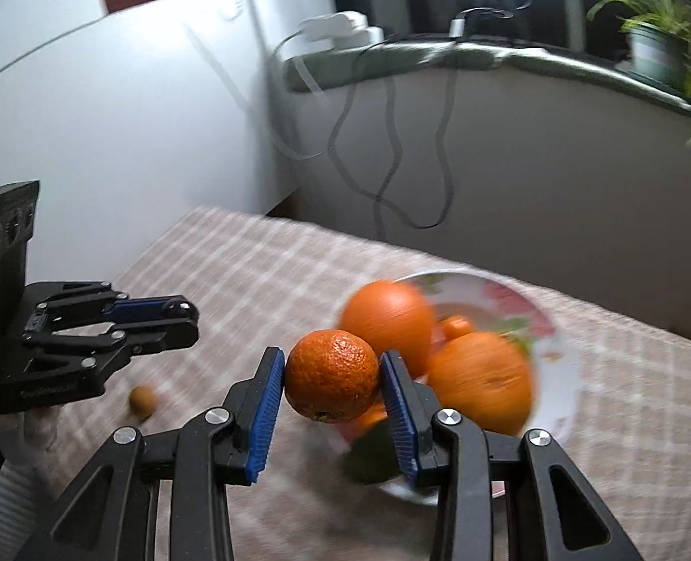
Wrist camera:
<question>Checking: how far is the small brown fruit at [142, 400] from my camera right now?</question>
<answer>215 mm</answer>
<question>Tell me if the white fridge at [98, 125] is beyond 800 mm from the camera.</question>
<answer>No</answer>
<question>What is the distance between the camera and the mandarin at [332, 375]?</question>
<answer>108 mm</answer>
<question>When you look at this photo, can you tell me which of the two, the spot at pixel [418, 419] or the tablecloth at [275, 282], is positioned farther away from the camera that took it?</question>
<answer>The tablecloth at [275, 282]</answer>
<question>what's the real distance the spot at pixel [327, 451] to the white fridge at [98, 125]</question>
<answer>511 mm</answer>
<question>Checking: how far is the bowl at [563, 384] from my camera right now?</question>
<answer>165 mm</answer>
